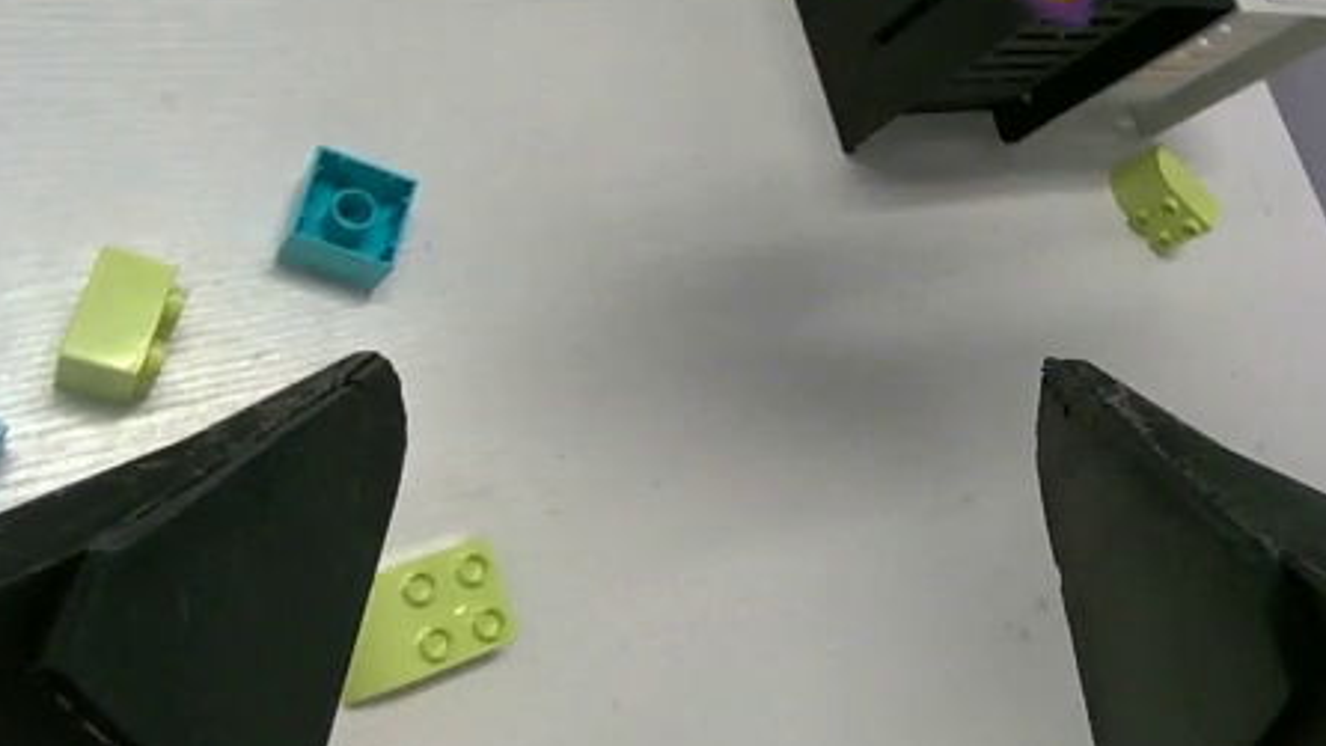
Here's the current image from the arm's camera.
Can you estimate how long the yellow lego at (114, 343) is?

My estimate is 4.0 cm.

